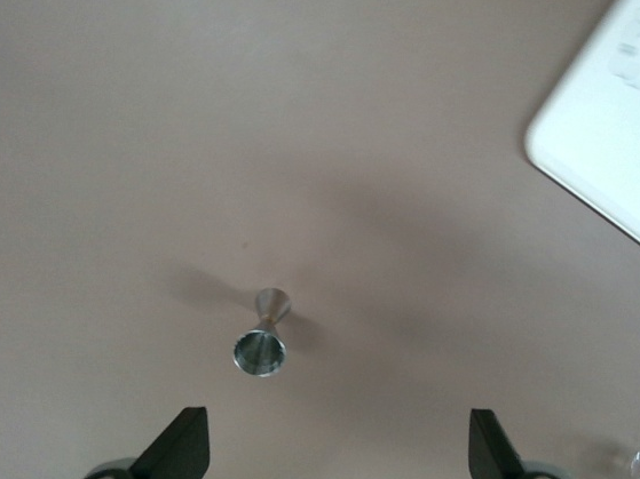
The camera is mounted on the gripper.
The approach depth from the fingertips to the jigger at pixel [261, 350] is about 25.4 centimetres.
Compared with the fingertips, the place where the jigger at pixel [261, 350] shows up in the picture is higher.
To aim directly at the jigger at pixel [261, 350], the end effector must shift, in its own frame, down.
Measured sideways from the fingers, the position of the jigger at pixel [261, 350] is 9.0 centimetres to the left.
